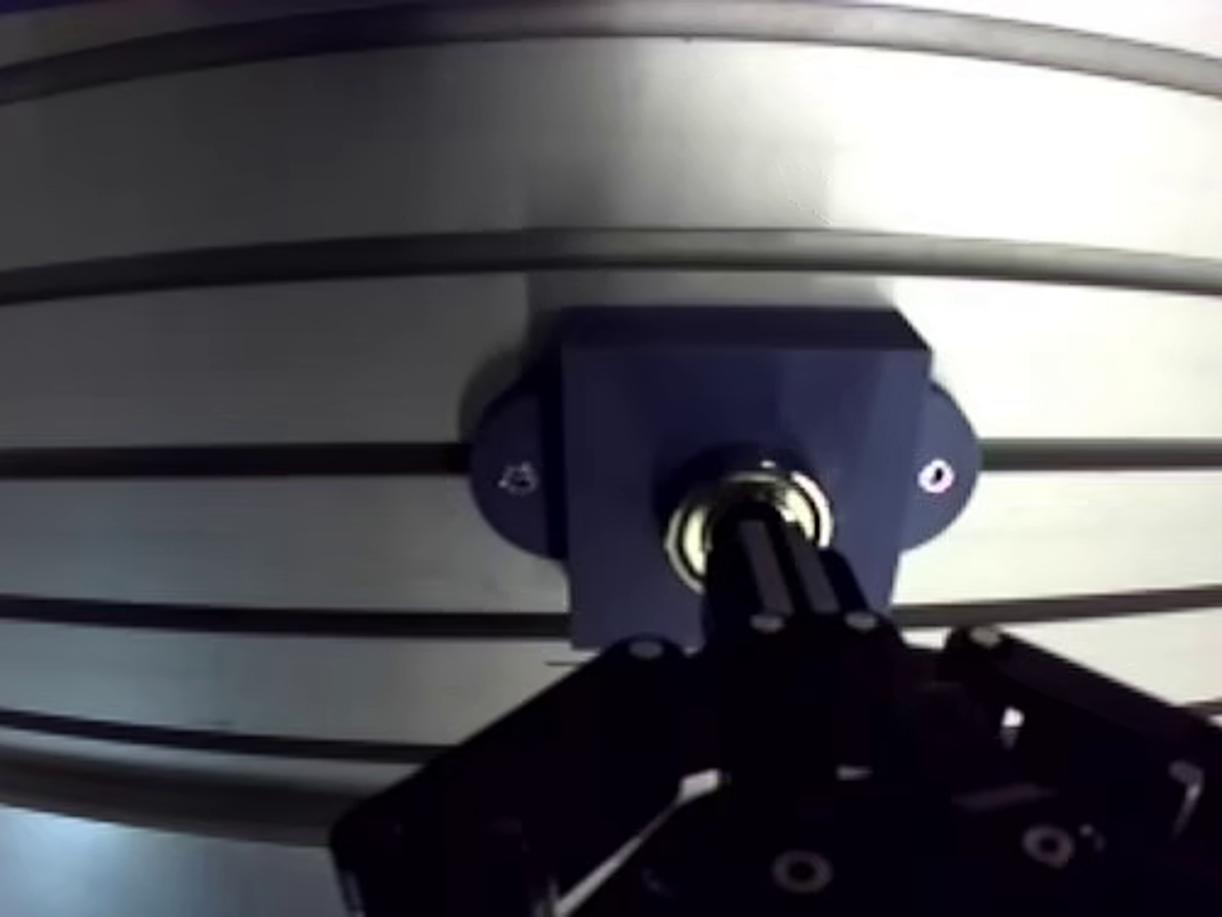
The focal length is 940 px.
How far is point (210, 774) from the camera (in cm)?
27.6
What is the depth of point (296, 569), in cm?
23.5
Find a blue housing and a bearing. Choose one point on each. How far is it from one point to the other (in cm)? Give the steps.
Blue housing: pixel (650, 403), depth ≈ 18.5 cm
Bearing: pixel (747, 484), depth ≈ 18.5 cm
Difference across the image ≈ 2.5 cm
Depth difference = 18.5 - 18.5 = 0.0 cm
Distance = √(difference across the image² + depth difference²) = √(2.5² + 0.0²) = 2.5 cm
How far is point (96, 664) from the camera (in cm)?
25.4
